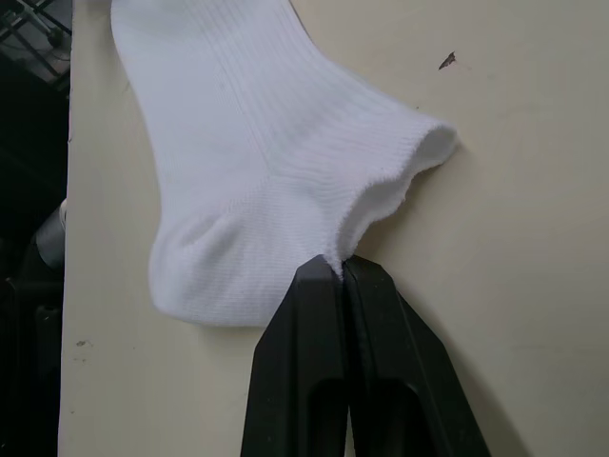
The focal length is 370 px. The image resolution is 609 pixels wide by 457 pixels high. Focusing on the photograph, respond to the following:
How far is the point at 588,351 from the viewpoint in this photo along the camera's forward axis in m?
0.08

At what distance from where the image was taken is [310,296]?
0.239 feet

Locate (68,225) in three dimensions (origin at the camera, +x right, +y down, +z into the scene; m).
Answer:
(-0.114, 0.000, 0.180)

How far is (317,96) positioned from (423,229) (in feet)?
0.18

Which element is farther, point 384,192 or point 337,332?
point 384,192

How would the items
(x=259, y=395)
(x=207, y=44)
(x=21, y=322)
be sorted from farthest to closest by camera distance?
(x=21, y=322), (x=207, y=44), (x=259, y=395)

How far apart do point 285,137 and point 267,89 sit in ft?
0.09

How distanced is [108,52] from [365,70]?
0.18m

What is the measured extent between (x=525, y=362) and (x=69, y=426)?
0.508ft

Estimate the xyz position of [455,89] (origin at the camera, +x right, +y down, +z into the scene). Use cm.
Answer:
(4.9, -4.4, 11.9)

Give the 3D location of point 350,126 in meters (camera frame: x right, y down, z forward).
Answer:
(0.014, -0.030, 0.111)

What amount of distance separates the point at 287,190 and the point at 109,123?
0.14 meters

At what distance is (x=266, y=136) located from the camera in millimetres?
126

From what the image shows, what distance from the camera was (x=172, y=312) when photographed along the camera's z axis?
0.11 metres

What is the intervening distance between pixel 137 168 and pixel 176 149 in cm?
4.1

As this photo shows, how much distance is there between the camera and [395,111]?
105mm

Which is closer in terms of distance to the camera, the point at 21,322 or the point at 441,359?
the point at 441,359

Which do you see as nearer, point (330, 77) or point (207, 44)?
point (330, 77)

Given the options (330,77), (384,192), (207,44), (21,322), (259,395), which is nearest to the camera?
(259,395)

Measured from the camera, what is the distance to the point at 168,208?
0.431 ft

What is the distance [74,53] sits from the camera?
24.7 centimetres

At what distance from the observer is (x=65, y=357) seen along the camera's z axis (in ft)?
0.49

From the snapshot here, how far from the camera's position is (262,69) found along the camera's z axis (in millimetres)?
143
